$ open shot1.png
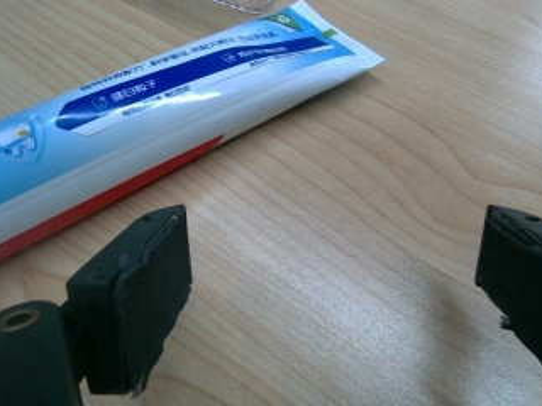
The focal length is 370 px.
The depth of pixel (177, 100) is 0.127 meters.
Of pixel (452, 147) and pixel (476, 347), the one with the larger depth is pixel (452, 147).
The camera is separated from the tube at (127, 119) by 0.122 meters.
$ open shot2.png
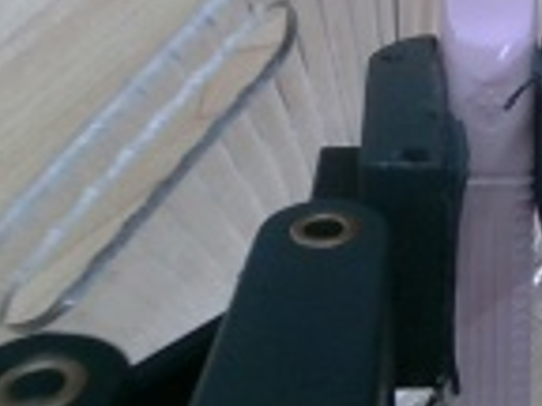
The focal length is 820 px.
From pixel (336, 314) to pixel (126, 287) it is 0.153 meters.
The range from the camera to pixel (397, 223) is 0.081 meters.
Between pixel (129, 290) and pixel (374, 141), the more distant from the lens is pixel (129, 290).
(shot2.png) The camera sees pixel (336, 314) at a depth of 0.067 meters.
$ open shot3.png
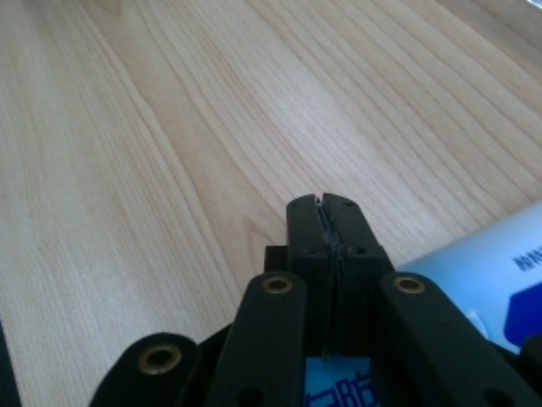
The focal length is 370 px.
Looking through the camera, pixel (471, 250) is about 0.092 meters away.
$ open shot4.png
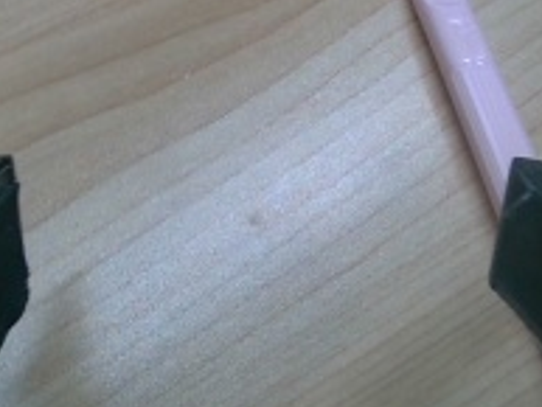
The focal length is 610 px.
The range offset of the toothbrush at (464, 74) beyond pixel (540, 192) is 0.062 meters.
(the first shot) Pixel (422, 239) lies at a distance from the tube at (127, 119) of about 0.104 meters.
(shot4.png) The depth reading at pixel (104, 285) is 0.123 meters.
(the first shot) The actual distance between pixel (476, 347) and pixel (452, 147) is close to 0.075 meters.
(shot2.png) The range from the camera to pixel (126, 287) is 0.214 meters.
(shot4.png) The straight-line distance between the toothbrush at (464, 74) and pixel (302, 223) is 0.057 meters.
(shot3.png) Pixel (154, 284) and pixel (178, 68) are 0.099 meters apart.
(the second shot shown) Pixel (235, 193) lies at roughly 0.219 meters from the camera.
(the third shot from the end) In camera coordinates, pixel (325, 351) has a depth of 0.063 meters.
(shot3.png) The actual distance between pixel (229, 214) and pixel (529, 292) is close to 0.097 meters.
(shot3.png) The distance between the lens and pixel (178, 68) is 0.173 meters.
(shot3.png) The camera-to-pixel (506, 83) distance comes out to 0.137 meters.
